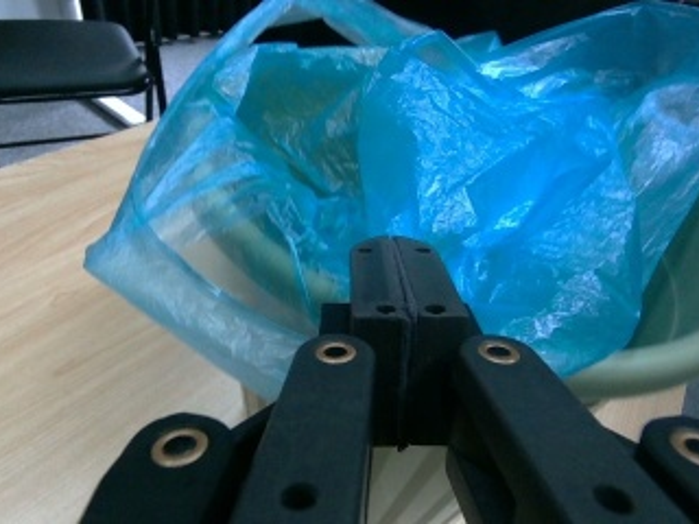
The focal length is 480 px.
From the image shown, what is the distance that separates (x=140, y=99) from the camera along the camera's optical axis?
1780mm

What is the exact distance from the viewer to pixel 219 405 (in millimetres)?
306

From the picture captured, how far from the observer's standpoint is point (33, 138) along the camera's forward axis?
60.37 inches

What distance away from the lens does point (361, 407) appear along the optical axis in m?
0.06

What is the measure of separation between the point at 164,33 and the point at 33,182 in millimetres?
2236

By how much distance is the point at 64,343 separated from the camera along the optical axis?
320mm

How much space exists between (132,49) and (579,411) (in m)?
1.34

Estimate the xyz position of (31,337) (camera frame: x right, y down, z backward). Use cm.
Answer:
(-21.7, 5.2, -32.0)

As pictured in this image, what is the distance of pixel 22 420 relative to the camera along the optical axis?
27.8cm

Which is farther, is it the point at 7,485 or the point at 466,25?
the point at 466,25

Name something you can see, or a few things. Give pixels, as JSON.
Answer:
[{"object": "bag", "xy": [494, 164]}]

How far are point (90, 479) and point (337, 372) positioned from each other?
0.26 m

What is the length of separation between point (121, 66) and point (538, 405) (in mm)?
1226

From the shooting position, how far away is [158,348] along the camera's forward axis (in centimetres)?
33.1

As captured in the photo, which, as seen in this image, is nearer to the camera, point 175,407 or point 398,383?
point 398,383

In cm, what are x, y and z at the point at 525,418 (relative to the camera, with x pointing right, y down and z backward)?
(2.2, 2.0, -6.0)

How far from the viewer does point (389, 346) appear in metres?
0.08

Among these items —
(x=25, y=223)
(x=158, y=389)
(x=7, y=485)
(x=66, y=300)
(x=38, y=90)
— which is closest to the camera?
(x=7, y=485)
